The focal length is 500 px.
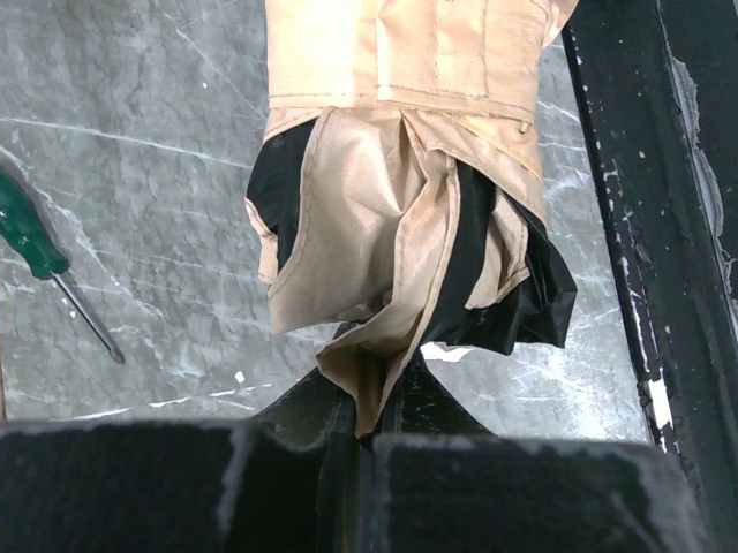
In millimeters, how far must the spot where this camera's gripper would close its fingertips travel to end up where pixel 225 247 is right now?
222

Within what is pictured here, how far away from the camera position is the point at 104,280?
34.8 centimetres

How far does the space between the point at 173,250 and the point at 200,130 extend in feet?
0.28

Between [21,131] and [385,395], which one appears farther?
[21,131]

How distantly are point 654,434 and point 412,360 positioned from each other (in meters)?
0.28

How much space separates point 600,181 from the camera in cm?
32.6

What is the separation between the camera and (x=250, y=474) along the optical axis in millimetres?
37

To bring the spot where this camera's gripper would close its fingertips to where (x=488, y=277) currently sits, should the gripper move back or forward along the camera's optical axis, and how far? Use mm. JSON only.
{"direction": "back", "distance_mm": 40}

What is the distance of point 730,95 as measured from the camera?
1.045 ft

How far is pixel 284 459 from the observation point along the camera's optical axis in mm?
42

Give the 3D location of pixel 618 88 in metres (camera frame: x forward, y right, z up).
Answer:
(0.329, 0.172, 0.130)

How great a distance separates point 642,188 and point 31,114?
42.5cm

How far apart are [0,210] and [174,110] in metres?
0.13

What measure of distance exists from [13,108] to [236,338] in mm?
228

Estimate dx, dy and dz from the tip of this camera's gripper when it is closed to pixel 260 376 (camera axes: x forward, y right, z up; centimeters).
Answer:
(18.4, -7.6, -4.7)

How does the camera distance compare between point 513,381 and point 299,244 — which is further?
point 513,381

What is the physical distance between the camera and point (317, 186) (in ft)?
0.30

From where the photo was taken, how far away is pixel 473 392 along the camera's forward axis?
0.32 metres

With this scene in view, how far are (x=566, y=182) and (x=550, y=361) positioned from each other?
120 millimetres

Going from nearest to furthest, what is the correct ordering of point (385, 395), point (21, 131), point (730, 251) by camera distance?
point (385, 395)
point (730, 251)
point (21, 131)

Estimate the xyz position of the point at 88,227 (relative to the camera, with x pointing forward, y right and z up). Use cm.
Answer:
(35.2, -19.1, 3.3)

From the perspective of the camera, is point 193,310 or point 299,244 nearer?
point 299,244

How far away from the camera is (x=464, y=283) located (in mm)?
101

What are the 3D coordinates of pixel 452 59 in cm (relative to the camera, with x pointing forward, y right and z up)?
(10.1, 1.7, 4.4)

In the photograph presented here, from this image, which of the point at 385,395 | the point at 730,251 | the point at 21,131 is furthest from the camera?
the point at 21,131

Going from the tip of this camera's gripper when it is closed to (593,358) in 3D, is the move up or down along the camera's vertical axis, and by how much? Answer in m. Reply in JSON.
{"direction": "down", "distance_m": 0.036}

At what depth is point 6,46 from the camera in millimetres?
370
